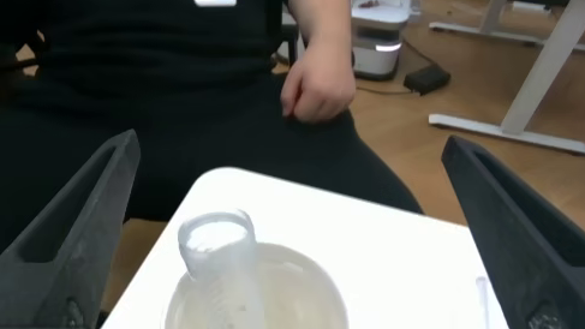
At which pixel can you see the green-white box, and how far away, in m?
I don't see any green-white box in this image.
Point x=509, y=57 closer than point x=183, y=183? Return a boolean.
false
